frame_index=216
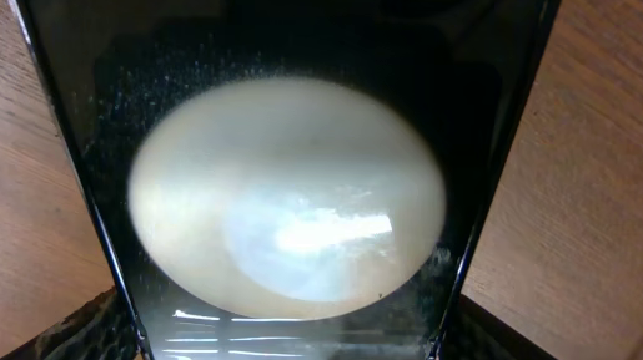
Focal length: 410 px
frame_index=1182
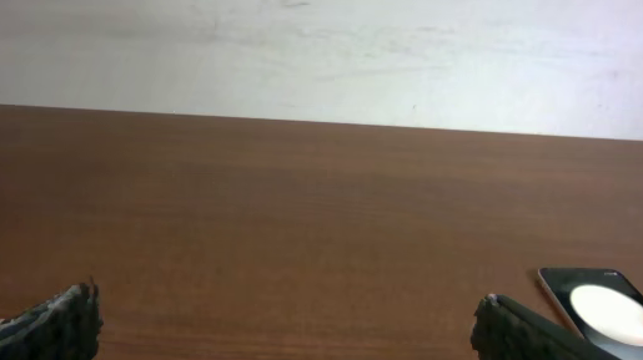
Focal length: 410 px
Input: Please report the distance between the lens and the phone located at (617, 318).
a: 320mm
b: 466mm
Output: a
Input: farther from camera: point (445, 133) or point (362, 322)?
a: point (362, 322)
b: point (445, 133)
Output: b
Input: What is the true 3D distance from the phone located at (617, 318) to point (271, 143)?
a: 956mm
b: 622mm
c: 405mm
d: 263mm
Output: c
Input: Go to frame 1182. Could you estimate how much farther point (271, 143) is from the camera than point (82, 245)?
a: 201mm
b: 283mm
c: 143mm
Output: a
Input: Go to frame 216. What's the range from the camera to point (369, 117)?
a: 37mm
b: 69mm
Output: b
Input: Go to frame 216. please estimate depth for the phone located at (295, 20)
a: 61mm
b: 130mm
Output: a
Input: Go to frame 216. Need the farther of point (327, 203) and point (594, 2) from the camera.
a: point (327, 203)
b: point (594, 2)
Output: b
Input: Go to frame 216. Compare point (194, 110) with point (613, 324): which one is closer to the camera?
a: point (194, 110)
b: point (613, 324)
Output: a
